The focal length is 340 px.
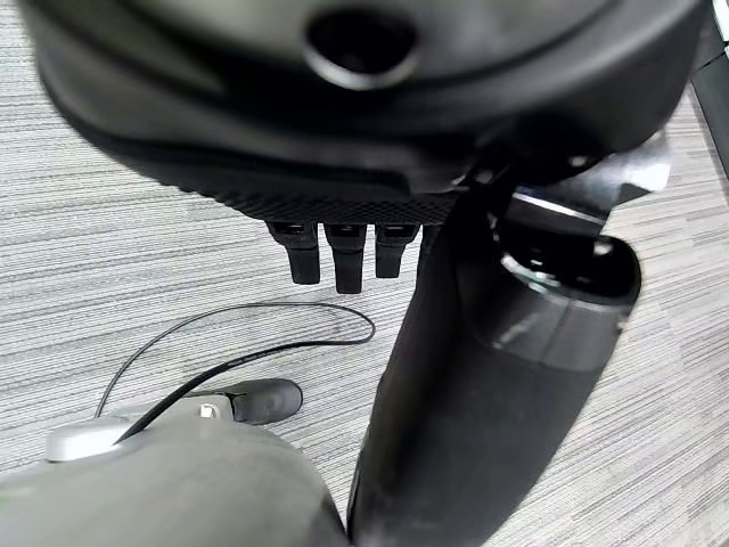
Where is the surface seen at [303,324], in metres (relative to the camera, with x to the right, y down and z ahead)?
(-0.135, 0.065, 0.600)

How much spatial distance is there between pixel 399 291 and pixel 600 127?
0.615 metres

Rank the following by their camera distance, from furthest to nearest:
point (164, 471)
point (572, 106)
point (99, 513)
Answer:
point (164, 471) → point (99, 513) → point (572, 106)

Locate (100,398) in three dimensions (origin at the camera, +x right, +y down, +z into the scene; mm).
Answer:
(-414, 164, 510)

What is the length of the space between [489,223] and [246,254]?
58.1 cm

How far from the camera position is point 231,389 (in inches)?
20.82

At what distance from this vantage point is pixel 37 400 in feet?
1.605

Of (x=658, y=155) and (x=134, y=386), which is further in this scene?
(x=134, y=386)

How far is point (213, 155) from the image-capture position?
0.061 m

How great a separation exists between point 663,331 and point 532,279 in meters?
1.134

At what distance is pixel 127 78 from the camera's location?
4.9 cm

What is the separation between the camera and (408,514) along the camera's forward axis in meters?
0.085

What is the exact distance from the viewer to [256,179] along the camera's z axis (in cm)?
6.9

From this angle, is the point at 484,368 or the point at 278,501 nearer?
the point at 484,368

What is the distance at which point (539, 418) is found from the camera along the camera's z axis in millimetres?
66

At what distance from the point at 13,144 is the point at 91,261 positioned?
21.2 centimetres

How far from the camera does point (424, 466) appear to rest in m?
0.076

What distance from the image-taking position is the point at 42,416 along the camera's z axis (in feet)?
1.605

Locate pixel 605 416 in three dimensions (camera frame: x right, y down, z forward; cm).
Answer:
(51.9, 30.0, 80.3)

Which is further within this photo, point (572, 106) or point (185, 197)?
point (185, 197)

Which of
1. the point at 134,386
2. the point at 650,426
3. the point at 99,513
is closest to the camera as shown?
the point at 99,513

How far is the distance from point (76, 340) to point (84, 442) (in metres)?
0.414

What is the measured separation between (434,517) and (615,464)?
3.130 feet
